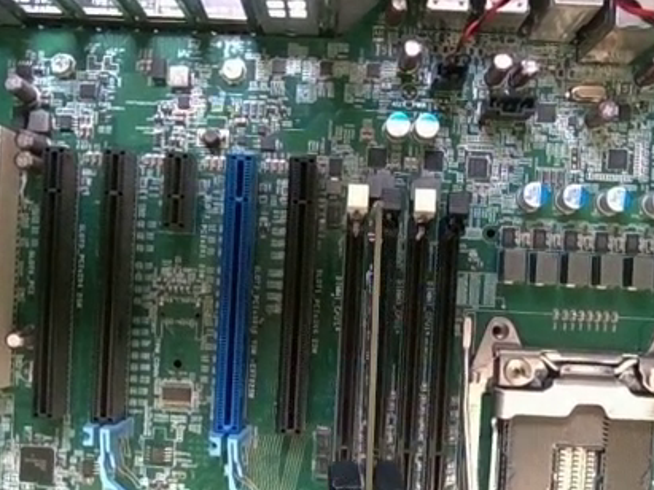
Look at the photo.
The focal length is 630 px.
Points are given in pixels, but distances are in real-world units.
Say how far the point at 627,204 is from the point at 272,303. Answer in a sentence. The segment joining the point at 627,204 and the point at 272,303 has a length of 118 mm.
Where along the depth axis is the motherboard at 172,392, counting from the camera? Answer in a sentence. The distance from the camera to the motherboard at 172,392 is 206 mm.
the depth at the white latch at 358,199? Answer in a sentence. The white latch at 358,199 appears at a camera distance of 192 mm.
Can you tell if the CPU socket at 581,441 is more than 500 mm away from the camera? no
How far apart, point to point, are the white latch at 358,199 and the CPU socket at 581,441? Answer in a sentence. distance from the white latch at 358,199 to the CPU socket at 581,441 is roughly 107 mm
